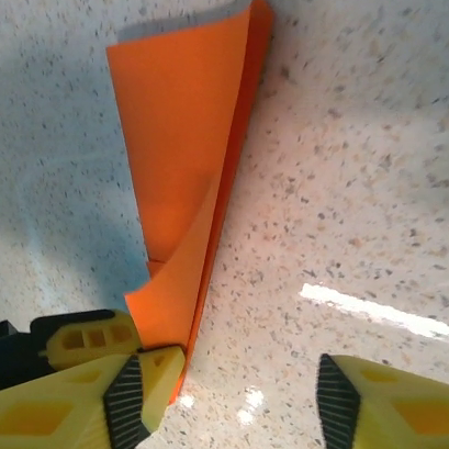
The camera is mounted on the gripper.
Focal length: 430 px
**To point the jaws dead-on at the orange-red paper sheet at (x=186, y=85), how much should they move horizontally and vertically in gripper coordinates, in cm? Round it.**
Shift 2cm left and 5cm up.

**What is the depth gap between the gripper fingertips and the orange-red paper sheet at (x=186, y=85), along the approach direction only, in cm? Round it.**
Looks like 9cm.

